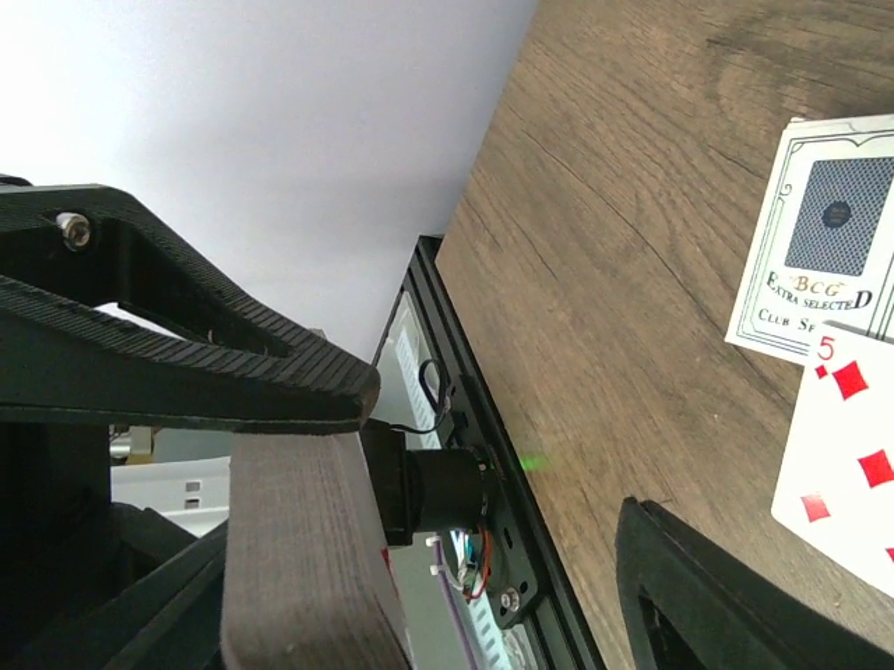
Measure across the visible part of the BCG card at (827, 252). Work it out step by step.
Actual size ≈ 8.8 cm
Endpoints: (799, 361), (864, 117)
Size in the image = √((864 - 799)² + (361 - 117)²) = 253 px
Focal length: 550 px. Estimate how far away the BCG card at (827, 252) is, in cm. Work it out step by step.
Distance from the camera = focal length × actual size / size in the image = 550 × 8.8 / 253 = 19.1 cm
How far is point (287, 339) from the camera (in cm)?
9.3
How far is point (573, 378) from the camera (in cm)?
35.5
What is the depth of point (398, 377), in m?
0.653
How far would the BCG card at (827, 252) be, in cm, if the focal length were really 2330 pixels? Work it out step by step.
Distance from the camera = focal length × actual size / size in the image = 2330 × 8.8 / 253 = 81.0 cm
